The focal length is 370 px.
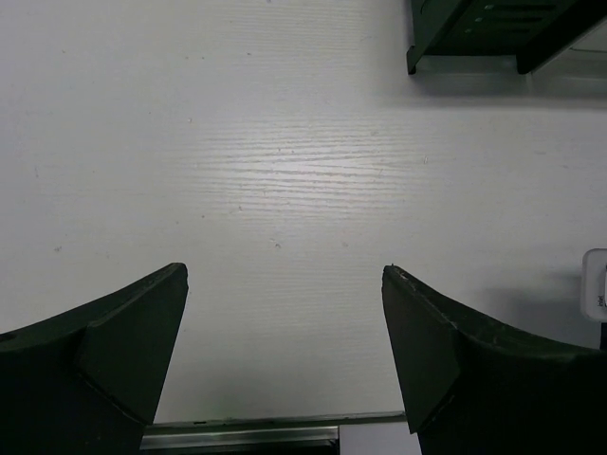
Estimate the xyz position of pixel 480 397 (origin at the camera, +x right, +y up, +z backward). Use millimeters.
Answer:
(35, -32, -70)

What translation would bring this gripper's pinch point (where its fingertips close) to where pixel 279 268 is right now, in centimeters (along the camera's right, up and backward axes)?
(-0.8, -1.3, -14.5)

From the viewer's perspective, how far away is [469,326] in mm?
85

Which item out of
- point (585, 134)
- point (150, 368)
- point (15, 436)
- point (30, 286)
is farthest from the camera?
point (585, 134)

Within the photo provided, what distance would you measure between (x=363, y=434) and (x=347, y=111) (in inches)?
10.17

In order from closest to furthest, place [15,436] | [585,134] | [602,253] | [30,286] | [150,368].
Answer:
[15,436] < [150,368] < [602,253] < [30,286] < [585,134]

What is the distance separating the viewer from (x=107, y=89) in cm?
29.9

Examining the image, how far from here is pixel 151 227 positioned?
292 mm

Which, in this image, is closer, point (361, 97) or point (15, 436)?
point (15, 436)

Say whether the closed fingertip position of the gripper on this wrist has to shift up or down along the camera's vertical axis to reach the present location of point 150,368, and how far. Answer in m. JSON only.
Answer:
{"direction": "down", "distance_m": 0.025}

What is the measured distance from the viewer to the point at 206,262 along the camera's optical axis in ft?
0.957

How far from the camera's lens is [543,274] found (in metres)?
0.308

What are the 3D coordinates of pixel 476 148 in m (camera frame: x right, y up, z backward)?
(0.153, 0.070, -0.314)

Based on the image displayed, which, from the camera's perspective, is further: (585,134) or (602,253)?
(585,134)

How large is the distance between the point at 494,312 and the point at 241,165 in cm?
23.9

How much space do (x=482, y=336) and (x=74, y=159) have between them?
12.38 inches

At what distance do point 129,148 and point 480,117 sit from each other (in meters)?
0.293

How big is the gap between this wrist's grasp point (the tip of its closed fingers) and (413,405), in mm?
66

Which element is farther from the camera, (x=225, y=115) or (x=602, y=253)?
(x=225, y=115)

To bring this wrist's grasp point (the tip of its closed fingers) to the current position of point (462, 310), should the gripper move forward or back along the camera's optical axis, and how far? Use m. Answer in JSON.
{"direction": "back", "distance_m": 0.054}

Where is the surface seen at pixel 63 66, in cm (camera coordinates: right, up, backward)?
(-18.9, 13.3, -29.8)

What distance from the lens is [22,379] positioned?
6.1 centimetres

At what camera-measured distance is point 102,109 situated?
0.297 metres

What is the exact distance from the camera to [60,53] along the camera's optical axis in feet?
0.982

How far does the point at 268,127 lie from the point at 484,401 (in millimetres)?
269

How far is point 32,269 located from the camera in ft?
0.931
